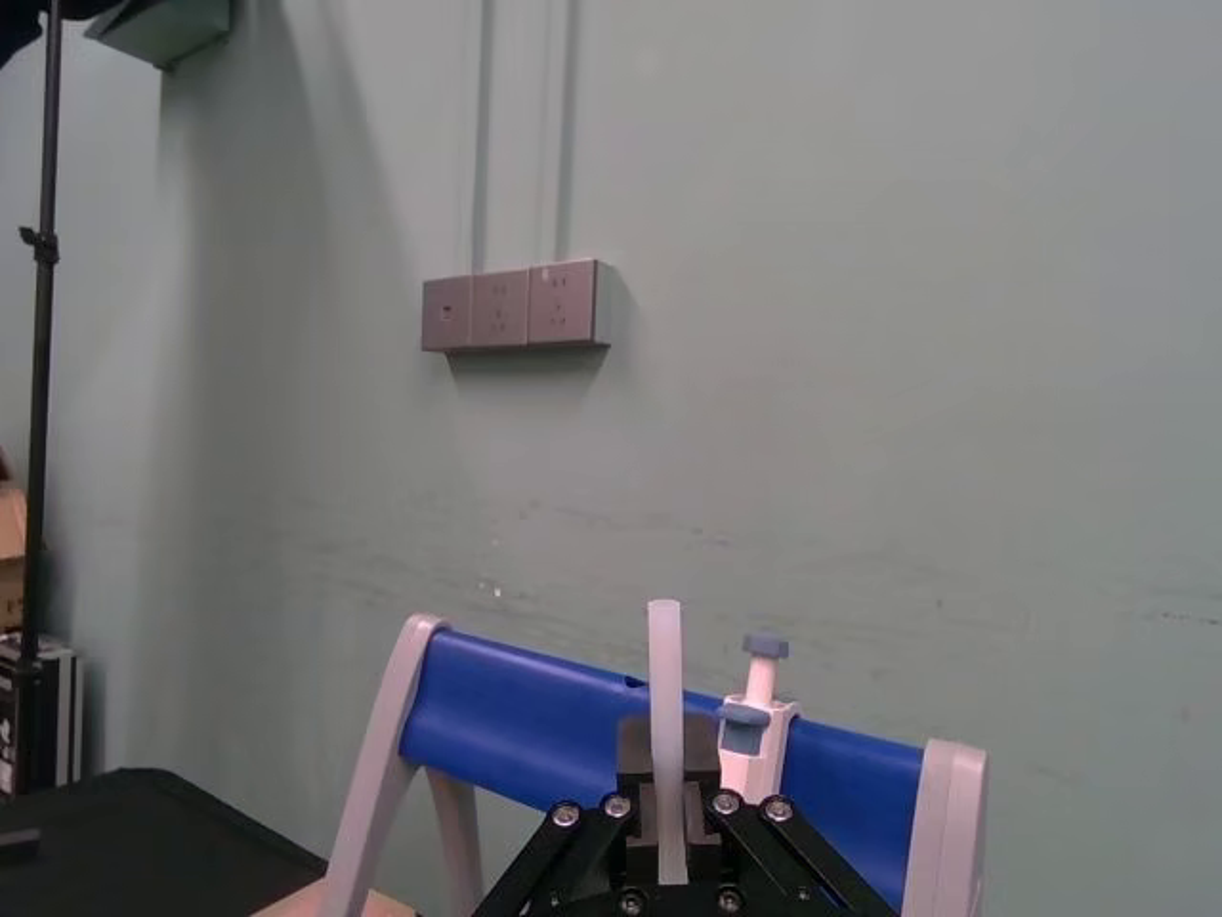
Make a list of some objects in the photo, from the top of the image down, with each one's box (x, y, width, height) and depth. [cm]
- black tripod stand: [13, 0, 50, 795]; 95.9 cm
- wall power socket: [422, 260, 187, 93]; 81.6 cm
- cardboard box: [0, 485, 27, 145]; 151.2 cm

